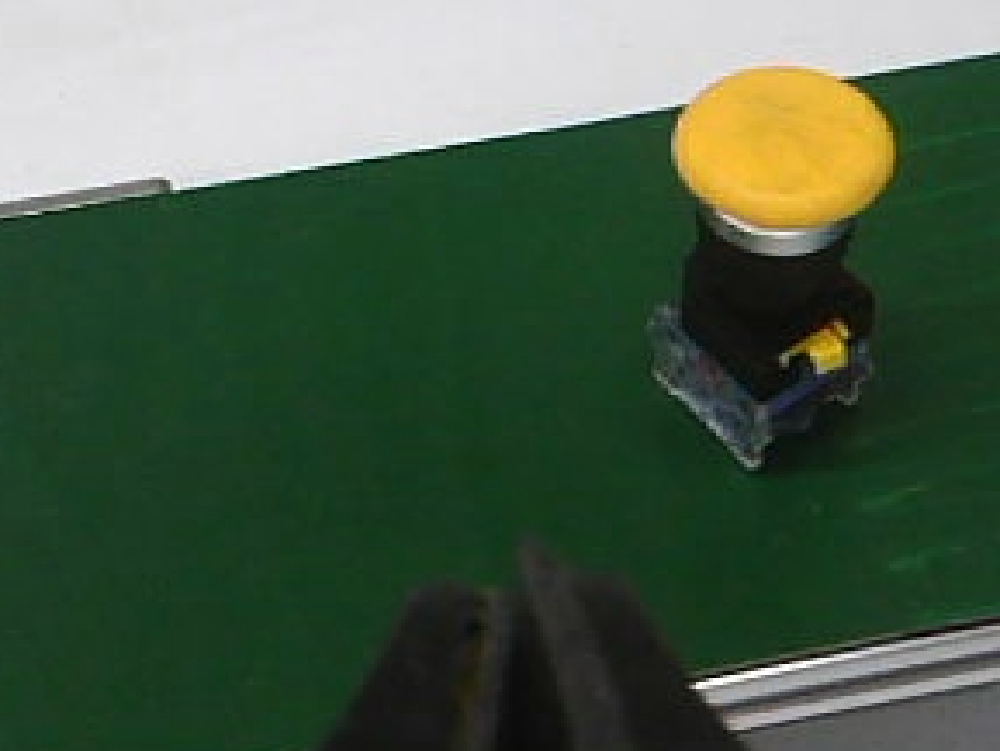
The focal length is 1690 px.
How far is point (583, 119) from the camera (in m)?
0.51
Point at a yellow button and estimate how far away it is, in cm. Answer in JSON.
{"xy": [783, 147], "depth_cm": 27.7}
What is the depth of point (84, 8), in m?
0.55
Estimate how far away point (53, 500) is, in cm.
34.5
